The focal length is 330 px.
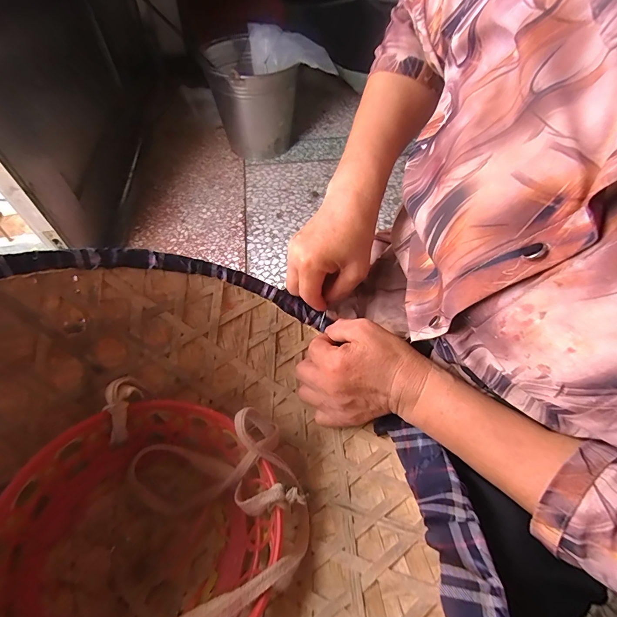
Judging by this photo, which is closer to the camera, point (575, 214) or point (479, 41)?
point (575, 214)

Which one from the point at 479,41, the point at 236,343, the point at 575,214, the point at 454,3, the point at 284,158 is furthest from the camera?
the point at 284,158

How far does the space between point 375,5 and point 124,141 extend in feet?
5.166

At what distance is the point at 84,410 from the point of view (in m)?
0.278

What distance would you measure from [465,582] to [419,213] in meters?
0.242

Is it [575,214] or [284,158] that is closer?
[575,214]

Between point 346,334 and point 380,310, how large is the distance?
68 mm

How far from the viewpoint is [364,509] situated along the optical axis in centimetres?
27.9

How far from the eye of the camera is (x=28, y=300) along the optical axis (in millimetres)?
262

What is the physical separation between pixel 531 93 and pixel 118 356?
347 millimetres

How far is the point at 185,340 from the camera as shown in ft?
1.082

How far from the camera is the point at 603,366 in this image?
0.160m

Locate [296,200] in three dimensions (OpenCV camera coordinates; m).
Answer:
(-0.041, -0.354, 1.100)

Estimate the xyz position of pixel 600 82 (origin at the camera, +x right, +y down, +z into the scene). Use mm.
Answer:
(137, -106, 157)

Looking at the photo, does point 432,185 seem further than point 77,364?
No

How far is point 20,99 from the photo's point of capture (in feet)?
3.891

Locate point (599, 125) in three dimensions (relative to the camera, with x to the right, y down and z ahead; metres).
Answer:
(0.140, -0.088, 0.161)

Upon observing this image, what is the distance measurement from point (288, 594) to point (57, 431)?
215 mm

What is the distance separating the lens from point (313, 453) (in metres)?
0.322

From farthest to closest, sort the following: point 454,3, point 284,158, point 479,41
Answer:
point 284,158 → point 454,3 → point 479,41

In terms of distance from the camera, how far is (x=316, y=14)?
67.91 inches

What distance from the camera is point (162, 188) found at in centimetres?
112.5

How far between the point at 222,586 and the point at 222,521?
49 mm
